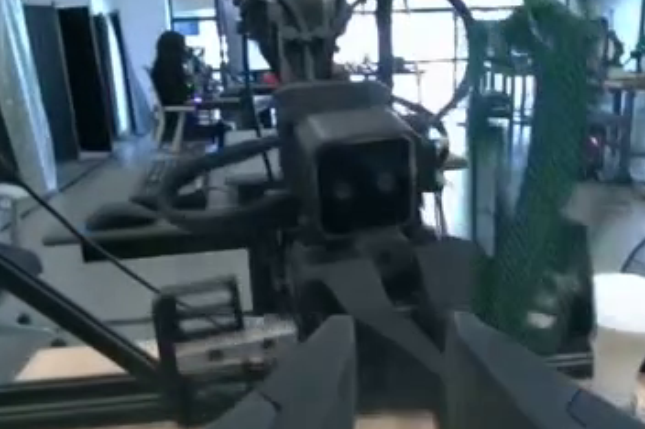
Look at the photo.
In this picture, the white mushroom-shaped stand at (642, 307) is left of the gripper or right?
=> right
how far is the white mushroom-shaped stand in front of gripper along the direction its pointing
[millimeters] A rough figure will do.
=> 302 millimetres
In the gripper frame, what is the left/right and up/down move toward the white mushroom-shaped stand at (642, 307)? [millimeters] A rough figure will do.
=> 210 millimetres to the right, 150 millimetres down
